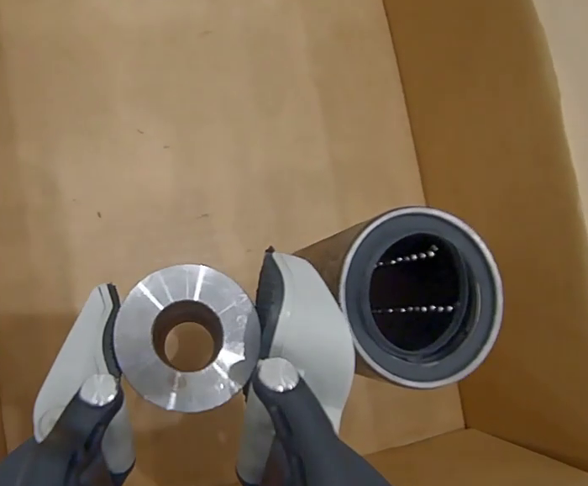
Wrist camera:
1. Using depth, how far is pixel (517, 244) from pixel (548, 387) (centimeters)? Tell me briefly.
Somewhere around 5.5cm.
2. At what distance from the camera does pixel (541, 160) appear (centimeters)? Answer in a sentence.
The depth is 16.4cm.
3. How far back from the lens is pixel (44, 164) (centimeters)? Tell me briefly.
Estimated at 15.5cm.
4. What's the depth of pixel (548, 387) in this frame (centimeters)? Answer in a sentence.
The camera is 16.5cm from pixel (548, 387).
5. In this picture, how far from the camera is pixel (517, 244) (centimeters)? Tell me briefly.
Approximately 17.3cm.
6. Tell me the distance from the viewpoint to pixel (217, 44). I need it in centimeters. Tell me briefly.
Somewhere near 19.0cm.
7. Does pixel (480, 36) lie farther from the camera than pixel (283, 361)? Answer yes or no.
yes
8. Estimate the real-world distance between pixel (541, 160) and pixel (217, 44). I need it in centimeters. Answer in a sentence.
It's about 14.1cm.
